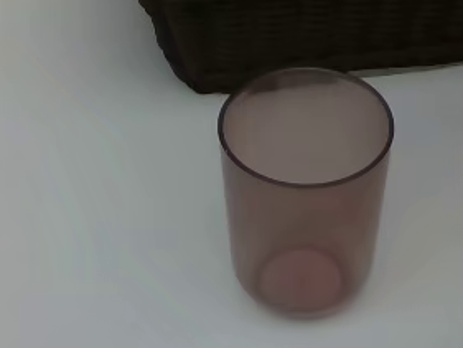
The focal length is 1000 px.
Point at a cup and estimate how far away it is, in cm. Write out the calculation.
Location: (305, 132)
Edge pixels: (305, 68), (305, 315)
Size in pixels = 315 - 68 = 247 px
Physical size ≈ 10.9 cm
Distance from the camera = focal length × physical size / size in pixels = 1000 × 10.9 / 247 = 44.1 cm
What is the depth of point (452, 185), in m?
0.507
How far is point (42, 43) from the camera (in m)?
0.590
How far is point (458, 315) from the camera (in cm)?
45.6
